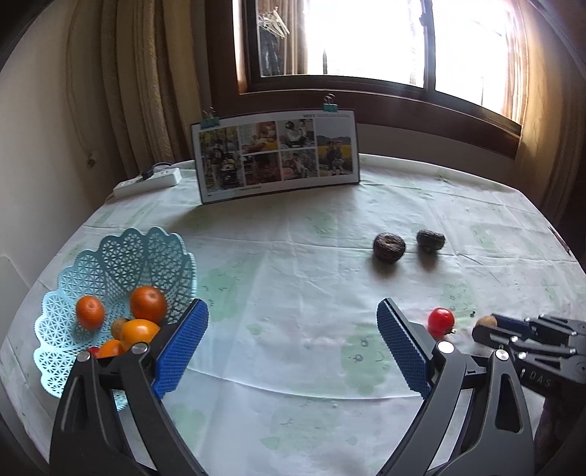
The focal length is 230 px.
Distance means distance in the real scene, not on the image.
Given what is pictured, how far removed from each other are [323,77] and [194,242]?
30.38 inches

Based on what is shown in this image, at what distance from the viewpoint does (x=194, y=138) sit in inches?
12.84

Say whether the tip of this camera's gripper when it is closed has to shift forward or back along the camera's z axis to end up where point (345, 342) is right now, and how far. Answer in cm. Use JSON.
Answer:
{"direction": "forward", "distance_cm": 4.2}

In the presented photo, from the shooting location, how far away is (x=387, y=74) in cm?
67.7

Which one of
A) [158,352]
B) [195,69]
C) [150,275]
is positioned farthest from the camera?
[195,69]

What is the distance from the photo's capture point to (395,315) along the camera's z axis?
88 mm

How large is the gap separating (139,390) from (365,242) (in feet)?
0.890

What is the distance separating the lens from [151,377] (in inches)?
2.19

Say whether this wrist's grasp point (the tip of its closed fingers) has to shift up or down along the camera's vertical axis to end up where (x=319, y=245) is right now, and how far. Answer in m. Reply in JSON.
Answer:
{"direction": "up", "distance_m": 0.028}

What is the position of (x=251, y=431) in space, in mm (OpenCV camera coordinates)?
(-29, 137, 116)

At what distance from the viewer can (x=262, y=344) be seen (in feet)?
0.578

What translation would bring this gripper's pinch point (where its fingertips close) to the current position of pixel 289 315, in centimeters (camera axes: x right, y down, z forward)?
(-0.1, 3.4, 6.8)

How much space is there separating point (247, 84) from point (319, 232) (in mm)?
749

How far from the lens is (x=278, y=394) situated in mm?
141

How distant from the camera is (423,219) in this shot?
31.0 cm

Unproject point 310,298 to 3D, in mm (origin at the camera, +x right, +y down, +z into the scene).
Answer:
(19, 57, 212)

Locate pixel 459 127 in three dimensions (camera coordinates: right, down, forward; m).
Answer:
(0.622, -0.417, 0.577)

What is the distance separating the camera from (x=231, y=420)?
123 millimetres

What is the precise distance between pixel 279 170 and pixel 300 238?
14.9 cm

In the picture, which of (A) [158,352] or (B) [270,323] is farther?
(B) [270,323]

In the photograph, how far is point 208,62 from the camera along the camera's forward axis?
0.587m

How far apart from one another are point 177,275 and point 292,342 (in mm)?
128

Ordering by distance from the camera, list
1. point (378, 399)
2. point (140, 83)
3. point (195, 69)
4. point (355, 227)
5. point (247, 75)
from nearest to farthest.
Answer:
point (378, 399), point (355, 227), point (140, 83), point (195, 69), point (247, 75)

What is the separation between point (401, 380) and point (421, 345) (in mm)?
110

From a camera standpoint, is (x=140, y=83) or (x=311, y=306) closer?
(x=311, y=306)

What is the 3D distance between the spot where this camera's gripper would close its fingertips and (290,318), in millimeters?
75
